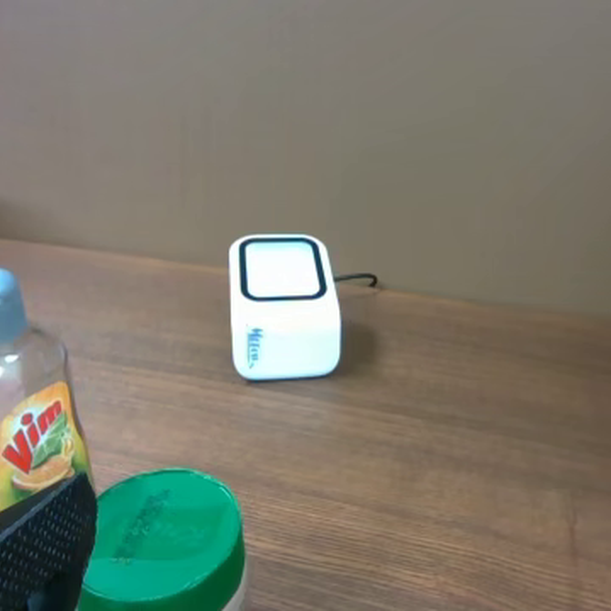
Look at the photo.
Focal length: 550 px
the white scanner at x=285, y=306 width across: 8.8 cm
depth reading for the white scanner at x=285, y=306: 44.8 cm
